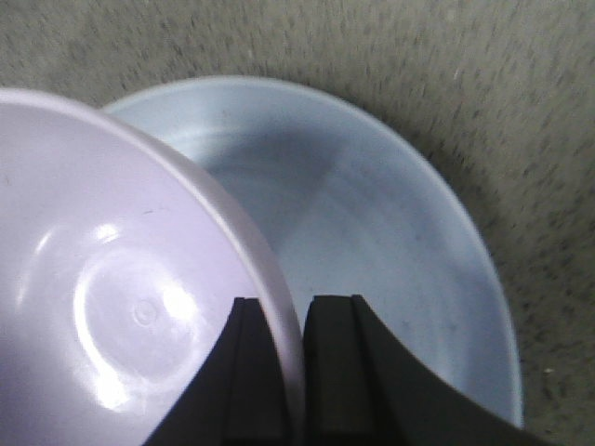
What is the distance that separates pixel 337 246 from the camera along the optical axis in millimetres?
183

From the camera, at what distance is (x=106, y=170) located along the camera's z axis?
0.415 ft

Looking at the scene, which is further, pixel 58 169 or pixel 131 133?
pixel 58 169

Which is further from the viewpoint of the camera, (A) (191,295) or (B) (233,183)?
(B) (233,183)

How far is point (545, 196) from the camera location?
0.177 meters

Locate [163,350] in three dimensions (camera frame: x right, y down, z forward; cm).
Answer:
(-4.3, 4.6, 14.8)

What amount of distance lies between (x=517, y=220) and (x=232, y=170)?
0.116 m

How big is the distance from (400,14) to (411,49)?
1.5 centimetres

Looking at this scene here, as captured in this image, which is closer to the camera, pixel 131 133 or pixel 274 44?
pixel 131 133

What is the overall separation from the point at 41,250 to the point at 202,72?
0.387 feet

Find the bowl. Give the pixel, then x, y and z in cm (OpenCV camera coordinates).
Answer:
(120, 297), at (-5.7, 2.9, 14.9)

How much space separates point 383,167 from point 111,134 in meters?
0.101

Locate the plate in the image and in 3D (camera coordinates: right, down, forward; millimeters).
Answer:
[373,252], at (30, 17, 178)

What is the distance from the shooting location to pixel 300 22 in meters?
0.203

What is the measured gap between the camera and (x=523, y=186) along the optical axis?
180mm

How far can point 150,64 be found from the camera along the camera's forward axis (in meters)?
0.236

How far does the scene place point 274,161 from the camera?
0.635 ft

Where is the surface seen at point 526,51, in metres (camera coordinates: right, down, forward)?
(0.086, -0.059, 0.174)

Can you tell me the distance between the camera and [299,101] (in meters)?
0.184
